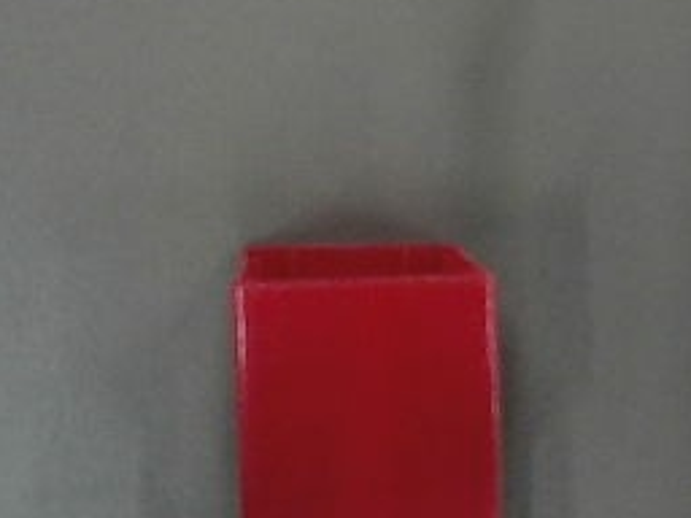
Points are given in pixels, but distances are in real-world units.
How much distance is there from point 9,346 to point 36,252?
1.4cm

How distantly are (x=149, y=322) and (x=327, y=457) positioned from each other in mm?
40

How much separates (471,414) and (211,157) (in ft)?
0.17

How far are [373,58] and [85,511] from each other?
0.246 ft

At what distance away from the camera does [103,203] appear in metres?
0.17

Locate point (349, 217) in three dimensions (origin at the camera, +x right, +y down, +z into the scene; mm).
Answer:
(1, -6, 175)

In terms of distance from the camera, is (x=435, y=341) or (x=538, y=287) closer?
(x=435, y=341)

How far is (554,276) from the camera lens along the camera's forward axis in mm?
178

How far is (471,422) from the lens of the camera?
0.15 meters

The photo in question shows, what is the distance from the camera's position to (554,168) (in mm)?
175

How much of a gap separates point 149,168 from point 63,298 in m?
0.02

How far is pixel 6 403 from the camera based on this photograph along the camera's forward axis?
6.91 inches

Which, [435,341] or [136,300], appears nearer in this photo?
[435,341]

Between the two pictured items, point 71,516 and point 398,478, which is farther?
point 71,516

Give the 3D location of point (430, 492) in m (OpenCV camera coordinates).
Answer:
(0.010, 0.027, 0.148)

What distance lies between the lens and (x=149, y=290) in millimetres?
174

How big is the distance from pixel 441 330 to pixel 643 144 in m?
0.05

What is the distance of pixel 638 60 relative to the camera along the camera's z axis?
174 millimetres

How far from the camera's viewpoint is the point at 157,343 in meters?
0.18

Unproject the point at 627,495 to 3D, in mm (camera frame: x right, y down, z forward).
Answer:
(41, 34, 183)

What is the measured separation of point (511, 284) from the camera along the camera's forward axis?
6.99 inches
